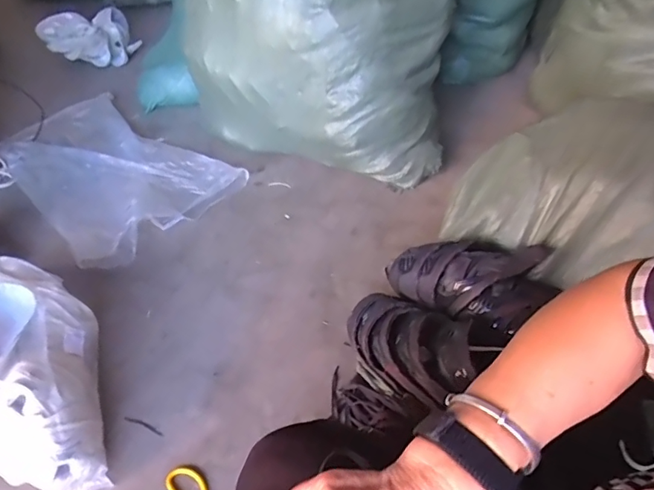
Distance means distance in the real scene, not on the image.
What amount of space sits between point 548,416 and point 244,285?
2.814 feet

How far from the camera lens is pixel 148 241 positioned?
47.08 inches

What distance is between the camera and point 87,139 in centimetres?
160.0

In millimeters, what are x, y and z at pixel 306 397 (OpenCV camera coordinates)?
(-41, 296, 899)

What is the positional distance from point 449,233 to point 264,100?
62.5cm

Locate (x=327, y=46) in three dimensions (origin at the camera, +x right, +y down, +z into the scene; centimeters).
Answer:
(-0.2, -49.8, 118.5)

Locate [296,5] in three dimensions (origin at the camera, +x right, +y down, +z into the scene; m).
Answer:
(-0.074, -0.569, 1.123)

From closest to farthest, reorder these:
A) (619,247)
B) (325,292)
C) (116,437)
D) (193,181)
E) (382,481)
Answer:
(382,481), (116,437), (619,247), (325,292), (193,181)

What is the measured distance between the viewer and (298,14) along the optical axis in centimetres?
113.4

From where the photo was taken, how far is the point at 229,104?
1357 millimetres

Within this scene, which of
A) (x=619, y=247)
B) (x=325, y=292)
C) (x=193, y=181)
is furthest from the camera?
(x=193, y=181)

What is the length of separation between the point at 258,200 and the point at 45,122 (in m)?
0.962

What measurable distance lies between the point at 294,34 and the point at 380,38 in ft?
0.771

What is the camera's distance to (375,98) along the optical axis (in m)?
1.274

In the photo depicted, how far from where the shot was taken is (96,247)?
1173mm

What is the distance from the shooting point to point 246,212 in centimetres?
134.6

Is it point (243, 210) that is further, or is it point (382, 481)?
point (243, 210)

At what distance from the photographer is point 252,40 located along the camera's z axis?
1.197 metres

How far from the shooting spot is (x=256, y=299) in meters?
1.056

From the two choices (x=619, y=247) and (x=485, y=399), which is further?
(x=619, y=247)

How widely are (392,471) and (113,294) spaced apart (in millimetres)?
968

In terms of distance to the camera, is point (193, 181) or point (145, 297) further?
point (193, 181)

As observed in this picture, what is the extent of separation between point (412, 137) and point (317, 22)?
17.17 inches
